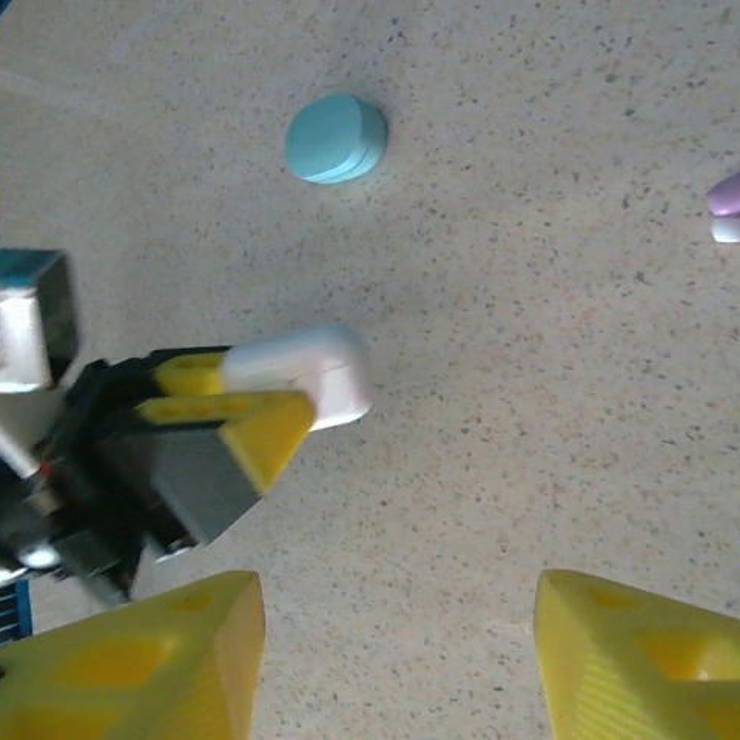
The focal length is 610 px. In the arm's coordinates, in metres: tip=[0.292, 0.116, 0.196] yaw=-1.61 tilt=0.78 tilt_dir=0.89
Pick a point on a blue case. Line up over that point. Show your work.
Blue case: at (336, 137)
Where the gripper would land: (689, 451)
Offset right in the picture ≈ -0.162 m
Offset up in the picture ≈ 0.154 m
Picture right, in the arm's axes = (cos(yaw), sin(yaw)) = (cos(-1.61), sin(-1.61)) = (-0.039, -0.999)
Picture up, in the arm's axes = (-sin(yaw), cos(yaw)) = (0.999, -0.039)
Move = offset right × picture right + offset up × picture up = -0.162 × (-0.039, -0.999) + 0.154 × (0.999, -0.039) = (0.160, 0.156) m
Target = tip + move = (0.292, 0.116) + (0.160, 0.156) = (0.452, 0.272) m
Length of the move = √(0.160² + 0.156²) = 0.223 m
Already lined up (within 0.02 m)? 0.223 ≥ 0.02, so no
